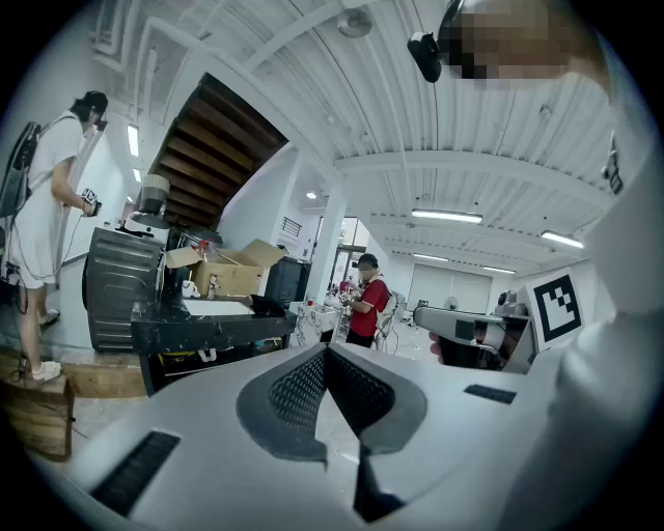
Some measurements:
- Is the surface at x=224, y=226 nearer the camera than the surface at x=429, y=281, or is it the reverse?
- The surface at x=224, y=226.
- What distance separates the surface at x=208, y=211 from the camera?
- 220 cm.
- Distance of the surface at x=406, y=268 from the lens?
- 539 cm.
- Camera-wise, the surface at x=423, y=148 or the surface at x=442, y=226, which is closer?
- The surface at x=423, y=148.
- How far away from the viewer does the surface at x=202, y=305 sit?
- 78 cm.
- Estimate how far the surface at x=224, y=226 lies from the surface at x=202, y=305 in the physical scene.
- 213 cm.
